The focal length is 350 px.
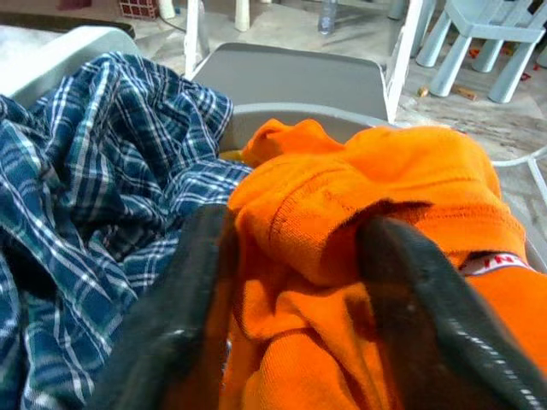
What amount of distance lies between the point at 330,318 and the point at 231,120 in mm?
244

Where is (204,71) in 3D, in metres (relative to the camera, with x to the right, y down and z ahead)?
(-0.143, -0.269, 0.689)

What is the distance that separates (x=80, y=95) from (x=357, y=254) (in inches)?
6.96

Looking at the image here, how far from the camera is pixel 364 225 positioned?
9.2 centimetres

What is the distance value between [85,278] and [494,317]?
11.9 cm

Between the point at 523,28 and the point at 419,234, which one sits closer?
the point at 419,234

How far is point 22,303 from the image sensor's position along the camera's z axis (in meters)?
0.123

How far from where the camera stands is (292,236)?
90 millimetres

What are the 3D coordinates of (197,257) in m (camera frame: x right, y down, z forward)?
(-0.017, 0.011, 0.072)

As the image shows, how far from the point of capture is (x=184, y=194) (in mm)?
200

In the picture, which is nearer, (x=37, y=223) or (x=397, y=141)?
(x=37, y=223)

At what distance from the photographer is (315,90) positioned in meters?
0.667

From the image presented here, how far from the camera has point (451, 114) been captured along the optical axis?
1358 mm

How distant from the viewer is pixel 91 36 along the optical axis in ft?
0.900

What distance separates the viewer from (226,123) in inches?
11.61

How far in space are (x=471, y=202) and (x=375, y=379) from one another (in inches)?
2.53

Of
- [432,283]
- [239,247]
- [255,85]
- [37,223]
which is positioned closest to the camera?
[432,283]

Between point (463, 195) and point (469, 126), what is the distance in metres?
1.408

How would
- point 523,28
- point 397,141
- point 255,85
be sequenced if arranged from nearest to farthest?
point 397,141 < point 255,85 < point 523,28

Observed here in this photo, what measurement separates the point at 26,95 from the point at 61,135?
0.088 metres

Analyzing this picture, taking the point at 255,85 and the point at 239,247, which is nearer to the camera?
the point at 239,247

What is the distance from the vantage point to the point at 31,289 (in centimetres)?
12.6

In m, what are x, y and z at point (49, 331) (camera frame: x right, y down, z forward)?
(-0.076, 0.042, 0.116)
